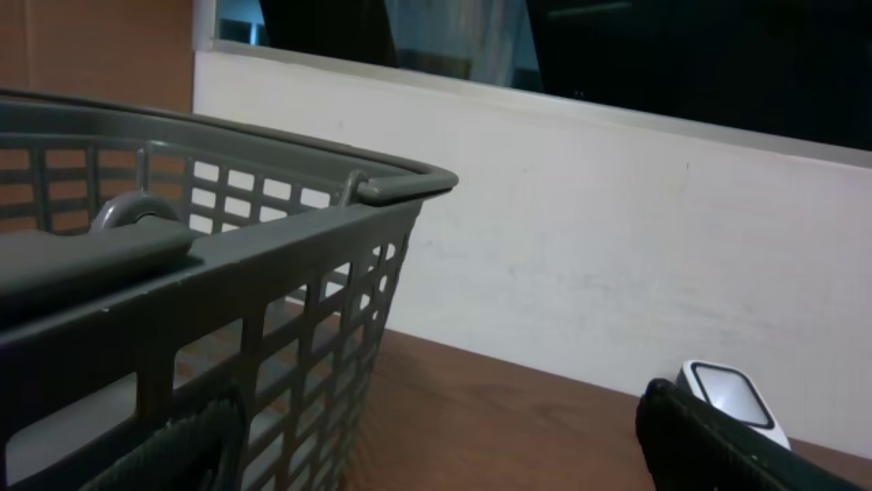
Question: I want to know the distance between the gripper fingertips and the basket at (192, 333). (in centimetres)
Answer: 5.2 cm.

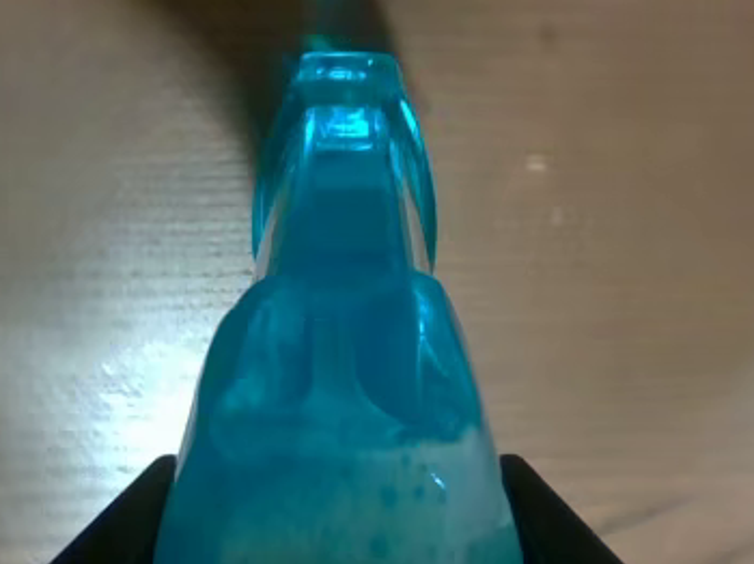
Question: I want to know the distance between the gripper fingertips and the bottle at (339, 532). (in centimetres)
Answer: 3.3 cm.

